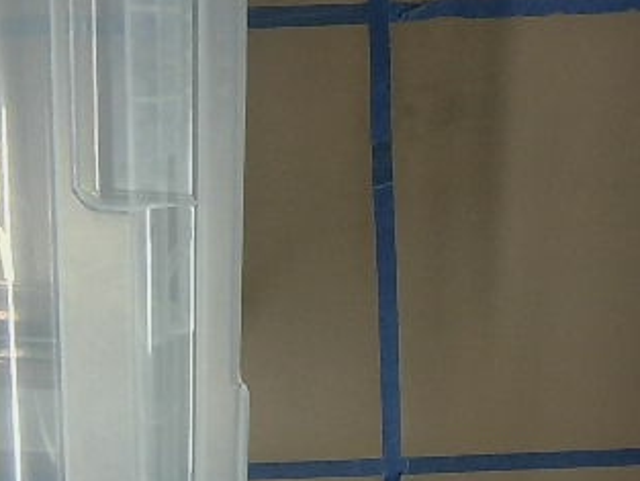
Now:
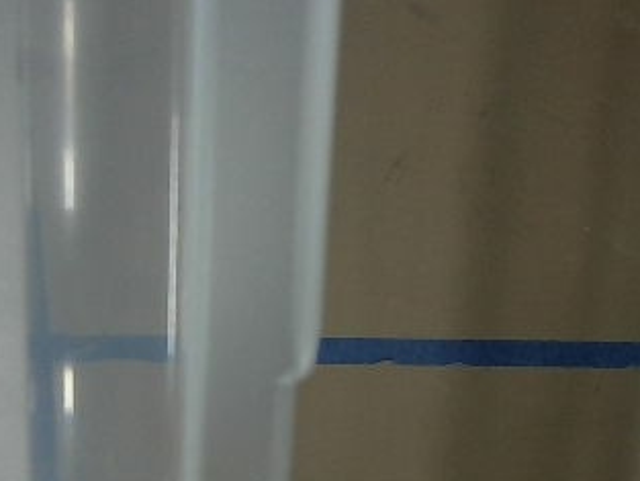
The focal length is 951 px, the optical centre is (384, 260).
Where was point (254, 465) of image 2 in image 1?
[535, 98]
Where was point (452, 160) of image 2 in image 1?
out of view
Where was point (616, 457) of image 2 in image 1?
out of view
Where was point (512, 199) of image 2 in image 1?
out of view
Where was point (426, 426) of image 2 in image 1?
out of view
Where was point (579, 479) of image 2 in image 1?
out of view
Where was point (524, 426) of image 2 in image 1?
out of view
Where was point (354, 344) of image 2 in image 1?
out of view
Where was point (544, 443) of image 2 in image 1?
out of view
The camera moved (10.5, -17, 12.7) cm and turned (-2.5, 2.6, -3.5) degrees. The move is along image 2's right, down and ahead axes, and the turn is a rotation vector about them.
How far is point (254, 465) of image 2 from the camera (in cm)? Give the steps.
Match in image 1: (535, 98)
Lens distortion: small
With the camera's turn undone = (535, 98) rotated by (2.5, -2.6, 3.5) degrees = (503, 64)
Parallax in y = 64 − 465 = -401 px
Pixels from centre = 64 − 260 = -196 px
Depth = (focal length × move down − pixels from centre × move ahead) ÷ parallax = (951 × (-17) − (-196) × 12.7) ÷ (-401) = (-16167 − (-2489.2)) ÷ (-401) = -13677.8 ÷ (-401) = 34.1 cm
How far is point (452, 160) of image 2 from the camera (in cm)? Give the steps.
Match in image 1: out of view, so can't triangulate
Depth by eye ≈ 31.2 cm
